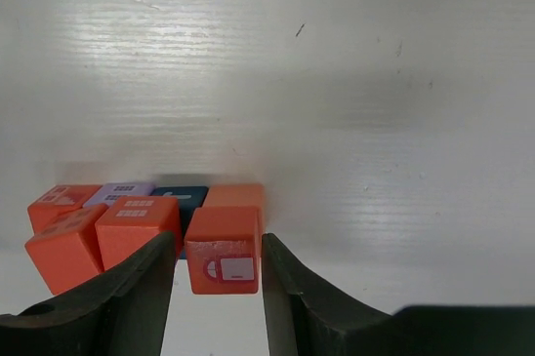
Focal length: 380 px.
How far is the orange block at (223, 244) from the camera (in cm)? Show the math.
True size ≈ 3.9 cm
Edge pixels: (223, 206), (223, 294)
Size in the image = 294 - 206 = 88 px
Depth = focal length * true size / size in the image = 380 * 3.9 / 88 = 16.8 cm
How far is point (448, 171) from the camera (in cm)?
19.6
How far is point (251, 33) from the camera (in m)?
0.179
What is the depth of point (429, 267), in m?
0.219
